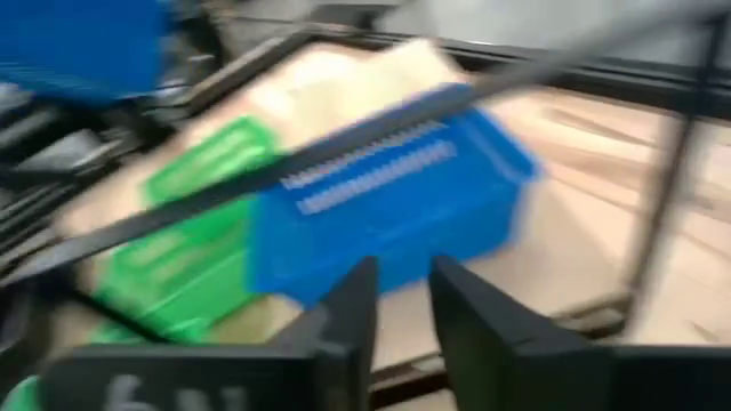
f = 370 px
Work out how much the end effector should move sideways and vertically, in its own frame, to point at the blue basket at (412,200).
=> right: 2.4 centimeters, then down: 3.2 centimeters
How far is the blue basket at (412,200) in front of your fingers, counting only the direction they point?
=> 15.1 centimeters
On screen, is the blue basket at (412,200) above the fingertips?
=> yes
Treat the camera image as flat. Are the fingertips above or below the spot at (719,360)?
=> above
